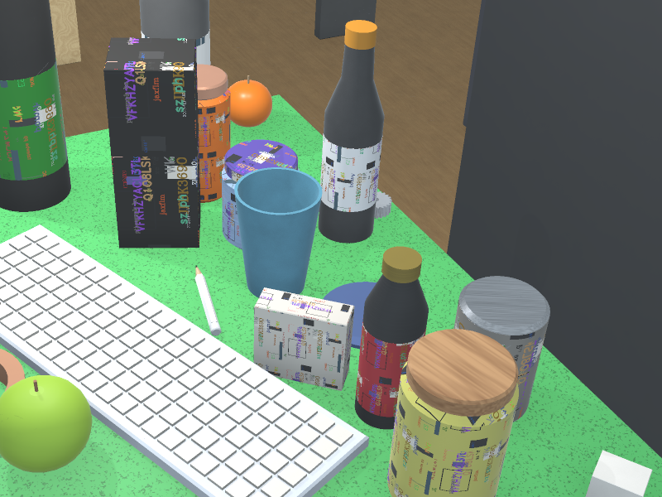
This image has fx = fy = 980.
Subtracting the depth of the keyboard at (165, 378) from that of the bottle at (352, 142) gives 13.3 cm.
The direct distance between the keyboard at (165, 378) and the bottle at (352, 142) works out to 30.0 cm.
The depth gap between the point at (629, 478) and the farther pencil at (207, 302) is 17.2 cm.
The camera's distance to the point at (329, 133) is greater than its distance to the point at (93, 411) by 16.4 cm.
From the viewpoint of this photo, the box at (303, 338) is 83.0 cm away.
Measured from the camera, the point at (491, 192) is 151.3 cm away.
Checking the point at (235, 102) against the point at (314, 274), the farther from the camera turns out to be the point at (235, 102).
